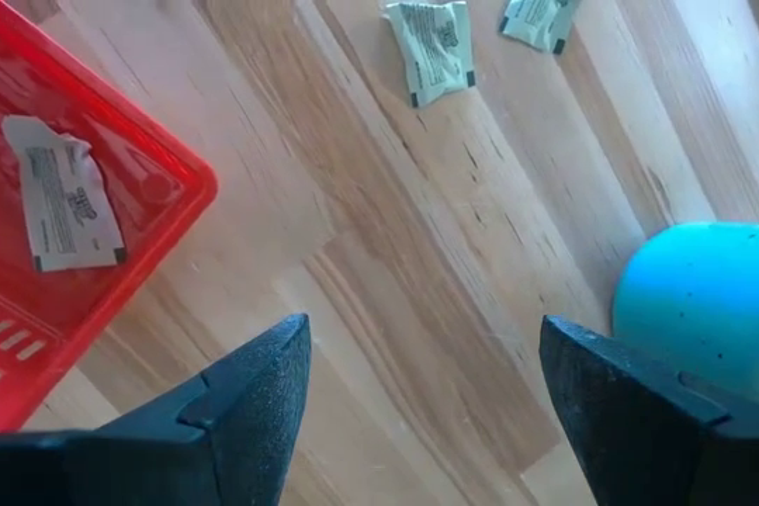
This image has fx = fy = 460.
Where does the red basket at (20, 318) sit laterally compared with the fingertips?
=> 16.4 cm left.
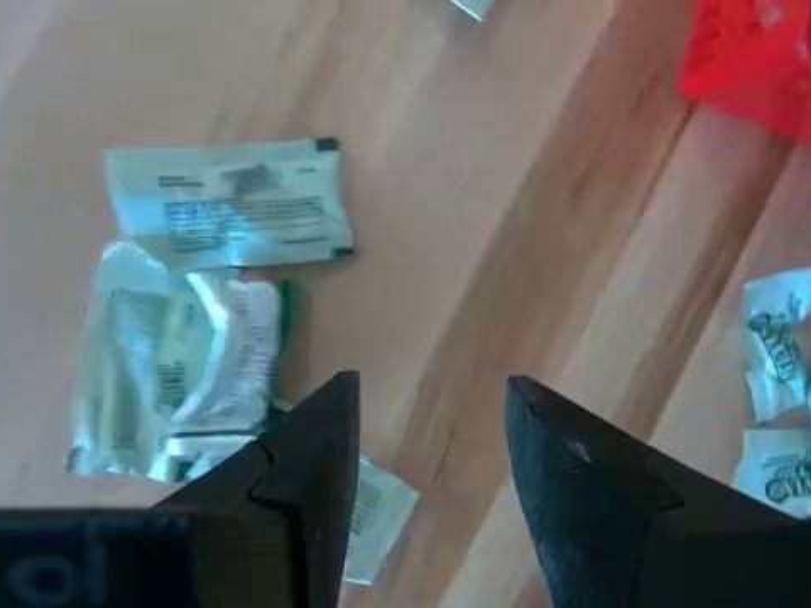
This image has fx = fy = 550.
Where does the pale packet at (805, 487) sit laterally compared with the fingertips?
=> 14.8 cm right.
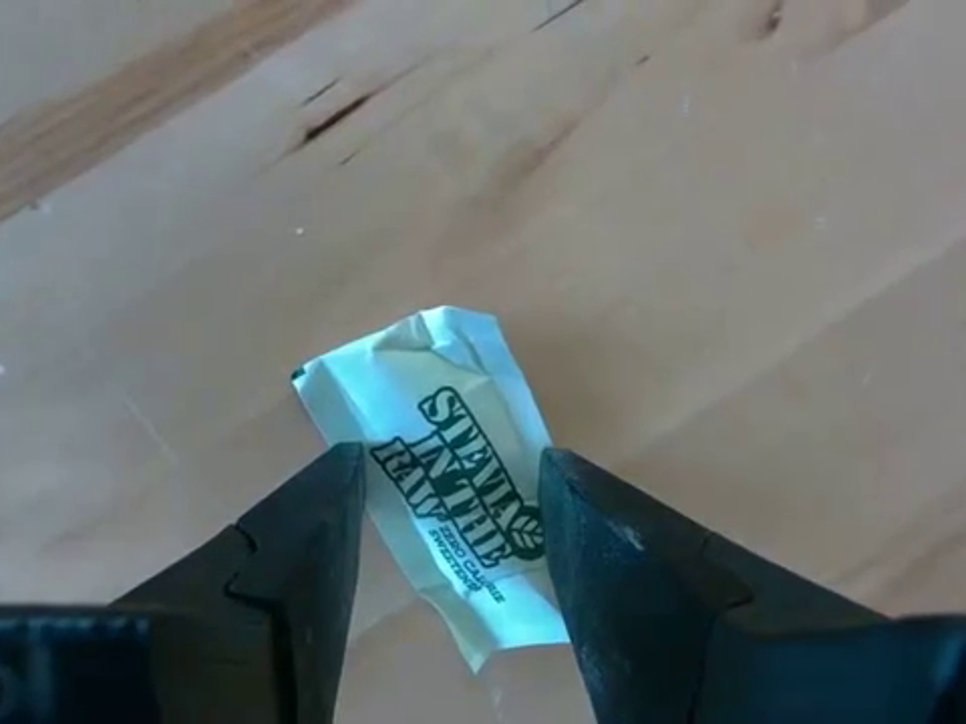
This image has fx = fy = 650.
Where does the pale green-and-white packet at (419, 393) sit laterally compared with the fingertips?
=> 0.7 cm left.
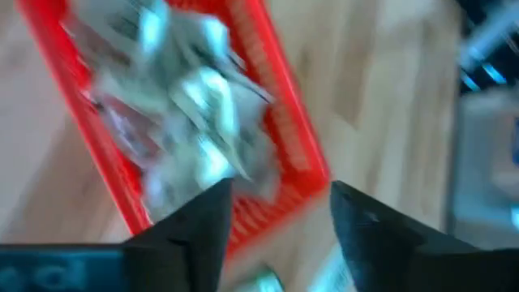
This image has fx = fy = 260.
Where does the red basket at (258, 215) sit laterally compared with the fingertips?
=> 1.2 cm left.
